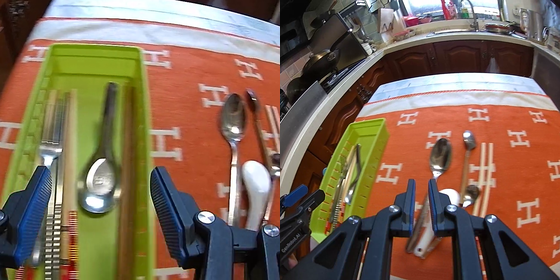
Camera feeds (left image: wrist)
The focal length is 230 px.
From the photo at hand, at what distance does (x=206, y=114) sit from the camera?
0.295 m

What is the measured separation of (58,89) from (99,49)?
7.2 centimetres

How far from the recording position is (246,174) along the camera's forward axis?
246mm

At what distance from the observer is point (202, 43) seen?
0.386 meters

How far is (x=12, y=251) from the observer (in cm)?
6.2

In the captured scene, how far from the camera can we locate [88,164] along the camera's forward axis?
22.5 centimetres

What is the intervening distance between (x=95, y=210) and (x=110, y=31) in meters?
0.297

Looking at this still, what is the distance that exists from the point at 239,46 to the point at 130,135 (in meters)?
0.313

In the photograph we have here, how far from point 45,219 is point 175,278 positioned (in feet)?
0.429

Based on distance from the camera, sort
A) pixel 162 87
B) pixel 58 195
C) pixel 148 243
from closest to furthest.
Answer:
pixel 148 243, pixel 58 195, pixel 162 87

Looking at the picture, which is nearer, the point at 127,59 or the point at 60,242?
the point at 60,242

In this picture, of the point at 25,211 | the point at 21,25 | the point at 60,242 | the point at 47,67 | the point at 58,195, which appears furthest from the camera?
the point at 21,25

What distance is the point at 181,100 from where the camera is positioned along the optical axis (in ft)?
0.985

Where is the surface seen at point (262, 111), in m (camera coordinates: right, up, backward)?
(0.188, 0.038, -0.317)

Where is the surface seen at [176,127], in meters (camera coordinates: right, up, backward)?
(0.044, 0.014, -0.275)

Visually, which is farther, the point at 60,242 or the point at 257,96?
the point at 257,96

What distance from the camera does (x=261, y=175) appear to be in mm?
242

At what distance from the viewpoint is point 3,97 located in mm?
257

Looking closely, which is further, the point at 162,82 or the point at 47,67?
the point at 162,82

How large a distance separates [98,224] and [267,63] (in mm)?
412

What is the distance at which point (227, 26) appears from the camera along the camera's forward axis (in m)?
0.454

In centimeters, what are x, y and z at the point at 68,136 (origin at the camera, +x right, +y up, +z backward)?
(-7.6, 0.4, -24.1)

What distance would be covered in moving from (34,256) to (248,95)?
1.107 ft
